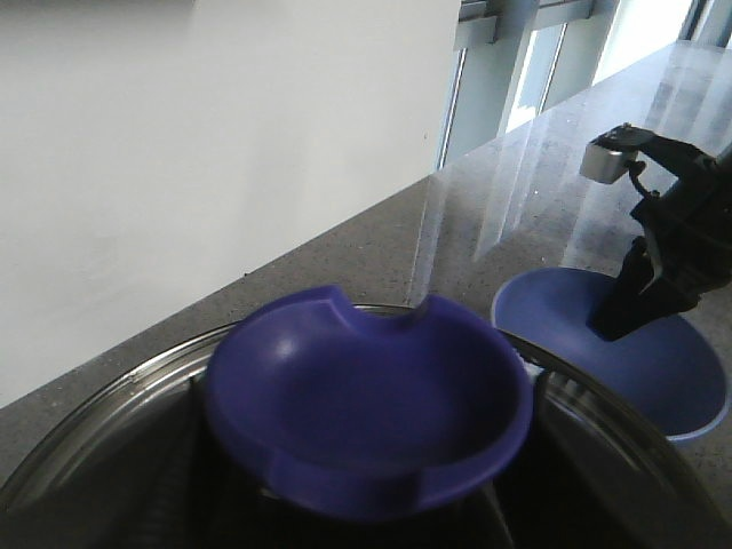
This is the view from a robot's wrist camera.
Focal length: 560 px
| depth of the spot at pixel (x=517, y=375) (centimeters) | 9.6 |
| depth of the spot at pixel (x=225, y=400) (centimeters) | 9.0 |
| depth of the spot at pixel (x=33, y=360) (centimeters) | 39.8 |
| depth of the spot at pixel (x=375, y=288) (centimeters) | 55.5 |
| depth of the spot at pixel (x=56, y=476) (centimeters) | 14.8 |
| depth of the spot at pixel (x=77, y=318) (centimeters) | 41.2 |
